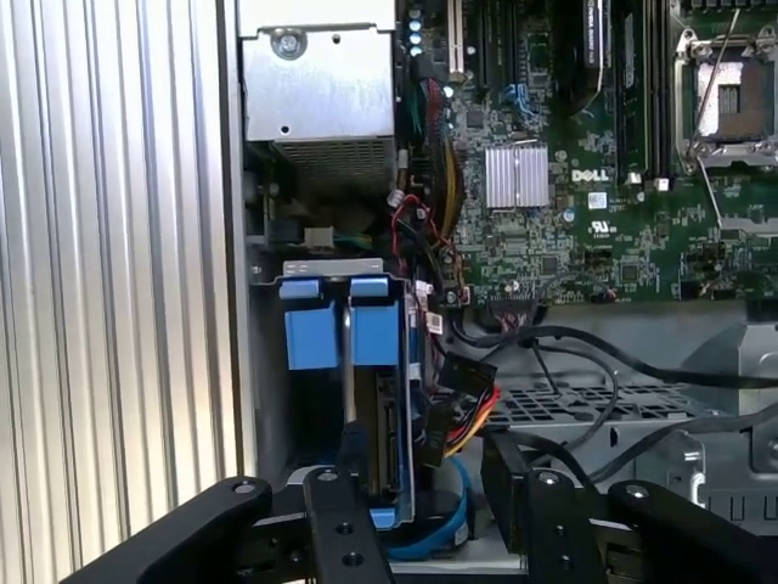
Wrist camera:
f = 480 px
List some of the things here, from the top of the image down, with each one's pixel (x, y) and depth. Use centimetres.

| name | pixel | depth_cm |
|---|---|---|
| blue cable | [518, 95] | 33.2 |
| metal CPU socket | [726, 111] | 34.3 |
| silver heat sink | [517, 175] | 34.0 |
| green computer motherboard | [664, 183] | 33.0 |
| black cable | [417, 237] | 27.2 |
| black cable | [543, 291] | 35.0 |
| black cable | [608, 410] | 27.3 |
| black cable | [725, 424] | 23.5 |
| black cable | [543, 445] | 26.6 |
| blue cable | [439, 539] | 21.7 |

